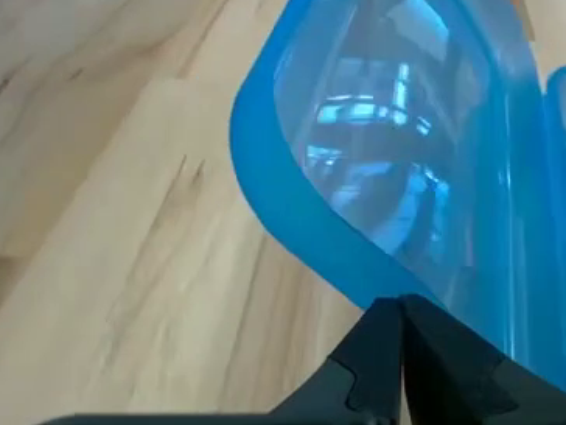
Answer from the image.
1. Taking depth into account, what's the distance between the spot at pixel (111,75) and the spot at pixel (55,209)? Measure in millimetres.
Roughly 113 mm
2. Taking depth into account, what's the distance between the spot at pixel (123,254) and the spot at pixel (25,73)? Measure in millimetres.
Roughly 163 mm
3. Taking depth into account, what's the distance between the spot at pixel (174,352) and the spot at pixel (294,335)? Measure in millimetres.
Roughly 48 mm
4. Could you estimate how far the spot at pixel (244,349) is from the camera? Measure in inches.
Roughly 8.1 in
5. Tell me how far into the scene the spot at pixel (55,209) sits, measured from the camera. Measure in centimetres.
Roughly 25.9 cm
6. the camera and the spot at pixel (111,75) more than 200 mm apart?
Yes
